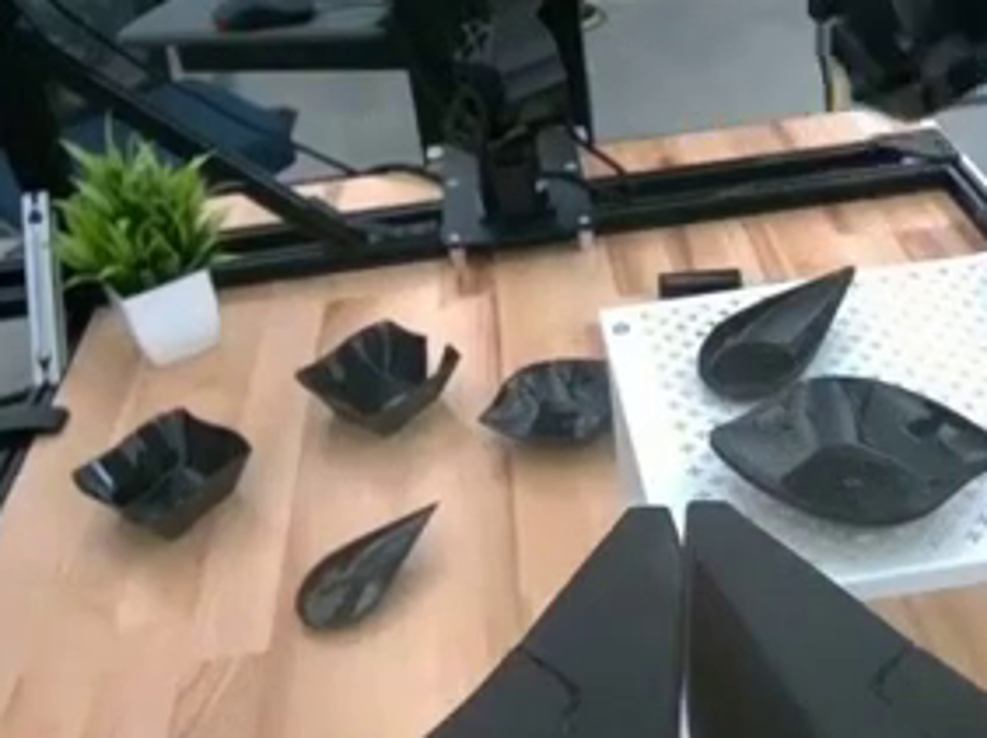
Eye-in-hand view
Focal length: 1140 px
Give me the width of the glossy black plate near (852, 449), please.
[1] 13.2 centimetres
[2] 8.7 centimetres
[2] 8.7 centimetres
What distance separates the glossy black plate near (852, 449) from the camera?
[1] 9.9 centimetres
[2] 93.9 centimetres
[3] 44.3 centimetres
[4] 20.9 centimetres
[3] 44.3 centimetres
